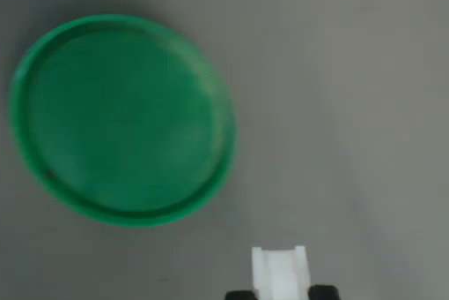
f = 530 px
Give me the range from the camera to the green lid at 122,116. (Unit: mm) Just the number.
218
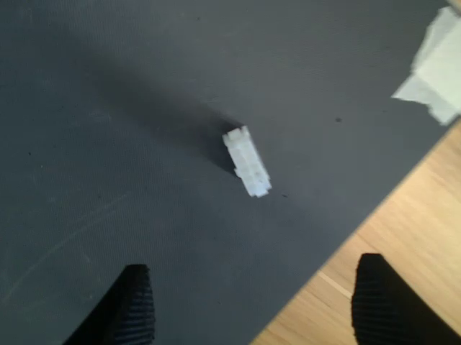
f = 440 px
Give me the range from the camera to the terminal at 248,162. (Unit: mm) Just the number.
183
